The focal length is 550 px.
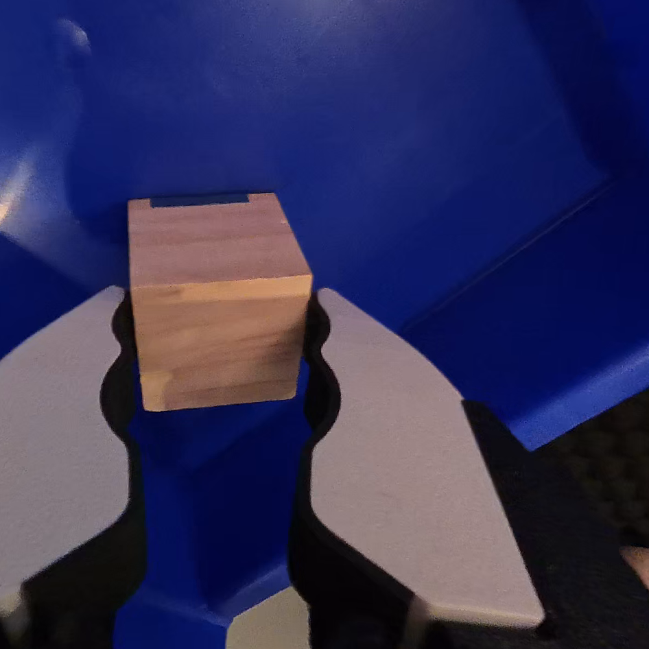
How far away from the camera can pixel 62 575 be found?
0.060 meters

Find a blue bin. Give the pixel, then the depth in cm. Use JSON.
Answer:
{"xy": [350, 27], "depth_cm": 13.0}

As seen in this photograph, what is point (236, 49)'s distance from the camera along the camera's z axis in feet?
0.410

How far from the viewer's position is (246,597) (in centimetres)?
18.0

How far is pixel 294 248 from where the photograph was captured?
0.126m

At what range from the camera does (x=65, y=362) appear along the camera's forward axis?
0.302 feet

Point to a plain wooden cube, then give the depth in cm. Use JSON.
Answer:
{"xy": [219, 333], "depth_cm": 12.1}

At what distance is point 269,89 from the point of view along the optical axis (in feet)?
0.435

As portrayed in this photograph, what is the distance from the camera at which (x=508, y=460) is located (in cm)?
8.8
